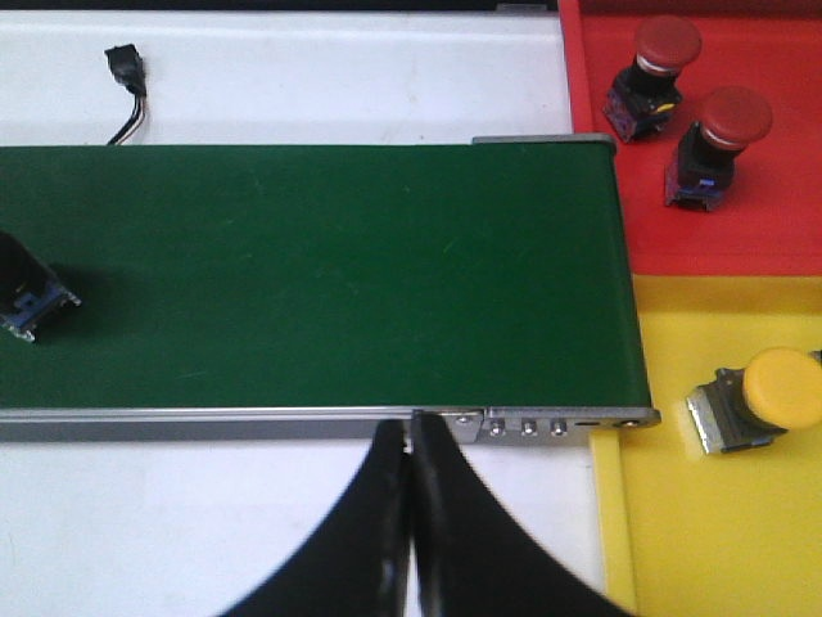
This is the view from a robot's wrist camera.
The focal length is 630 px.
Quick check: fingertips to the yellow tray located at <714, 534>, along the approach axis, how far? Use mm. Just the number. 167
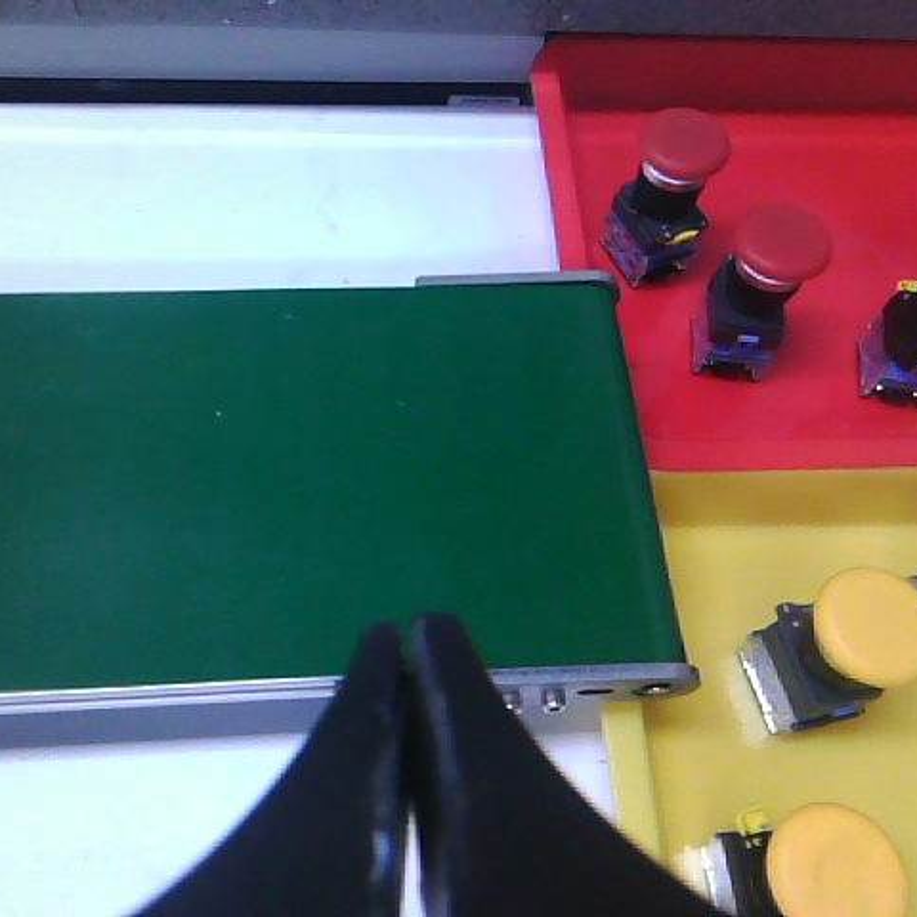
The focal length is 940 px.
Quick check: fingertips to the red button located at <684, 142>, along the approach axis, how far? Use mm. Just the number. 312
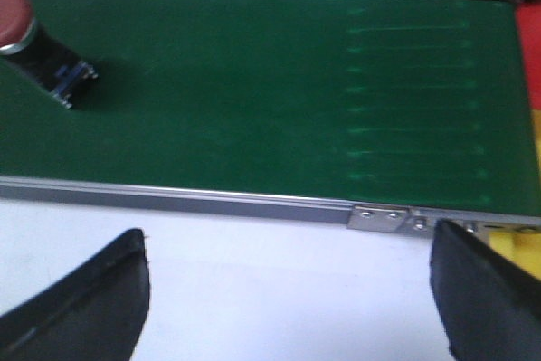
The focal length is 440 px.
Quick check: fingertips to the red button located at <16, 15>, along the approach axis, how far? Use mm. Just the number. 133
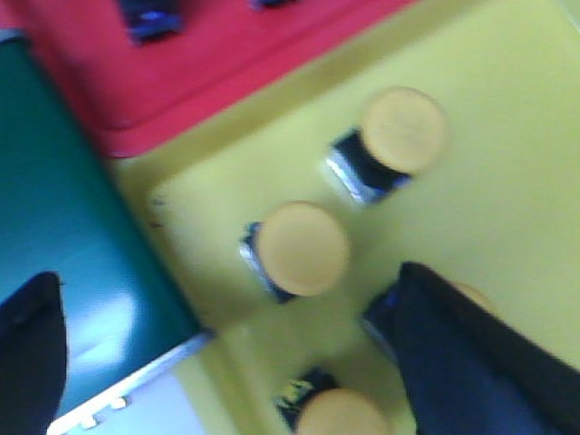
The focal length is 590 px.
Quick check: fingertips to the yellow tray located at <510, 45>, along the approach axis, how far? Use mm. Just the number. 254
